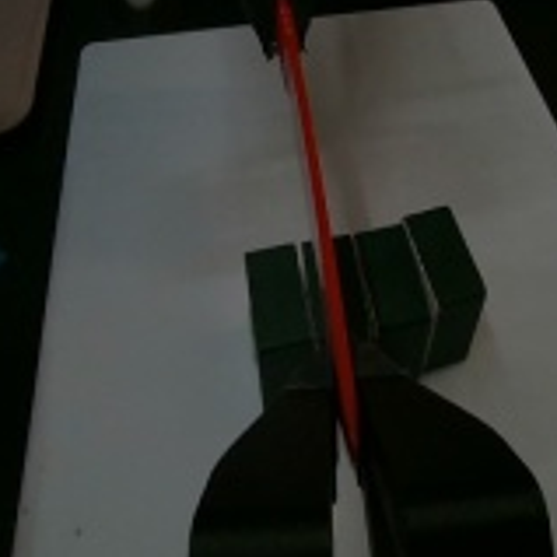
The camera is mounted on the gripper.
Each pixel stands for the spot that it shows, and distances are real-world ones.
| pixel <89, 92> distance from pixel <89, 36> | 2.0in |
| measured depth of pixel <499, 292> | 9.8in |
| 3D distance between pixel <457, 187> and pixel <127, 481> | 7.6in |
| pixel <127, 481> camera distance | 8.5in |
